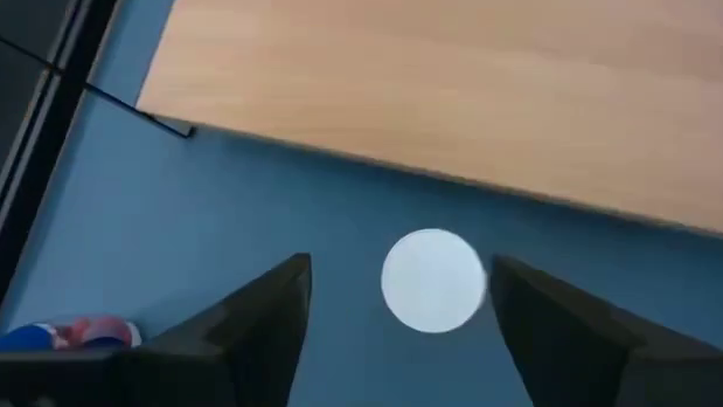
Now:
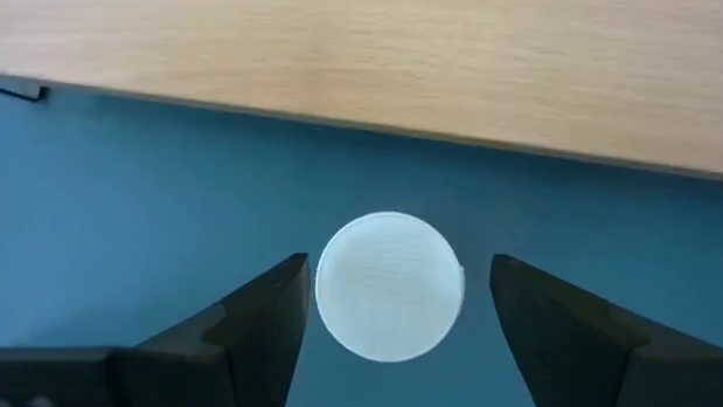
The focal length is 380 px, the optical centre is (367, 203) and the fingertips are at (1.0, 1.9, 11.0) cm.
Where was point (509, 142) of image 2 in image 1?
[526, 188]
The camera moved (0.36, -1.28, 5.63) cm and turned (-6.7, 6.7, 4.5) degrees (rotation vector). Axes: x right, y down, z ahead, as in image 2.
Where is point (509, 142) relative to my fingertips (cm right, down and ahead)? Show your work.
Match in image 1: (526, 188)
Lens distortion: small
Corrected for the turn = (526, 188) rotated by (6.7, -6.7, -4.5) degrees = (474, 134)
Disparity in x = 474 - 509 = -35 px
Pixels from centre = 474 - 367 = 107 px
Depth = (focal length * move right - pixels from centre * move ahead) / disparity = (380 * 0.36 - 107 * 5.63) / (-35) = (136.8 - 602.41) / (-35) = -465.61 / (-35) = 13.3 cm
Right of the camera = (x - centre x) * depth / focal length = (509 - 367) * 13.3 / 380 = 5.0 cm
Down from the camera = (y - centre y) * depth / focal length = (142 - 203) * 13.3 / 380 = -2.1 cm
Offset = (right, down, depth) - fingertips = (5.0, -2.1, 13.3) - (1.0, 1.9, 11.0) = (4.0, -4.0, 2.3) cm
If I closed now, would that point be between the fingertips? no
